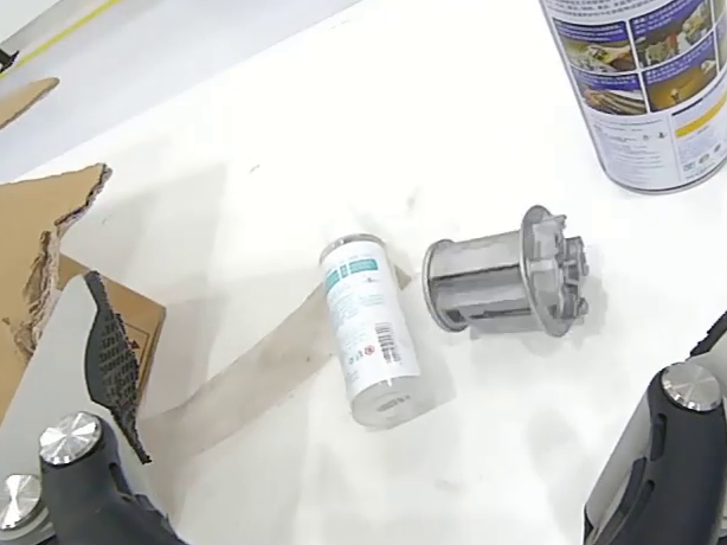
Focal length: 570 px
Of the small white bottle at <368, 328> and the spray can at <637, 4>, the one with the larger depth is the small white bottle.
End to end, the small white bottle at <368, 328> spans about 10.1 cm.
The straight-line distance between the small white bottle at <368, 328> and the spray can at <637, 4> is 18.2 cm.
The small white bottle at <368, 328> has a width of 3.7 cm.
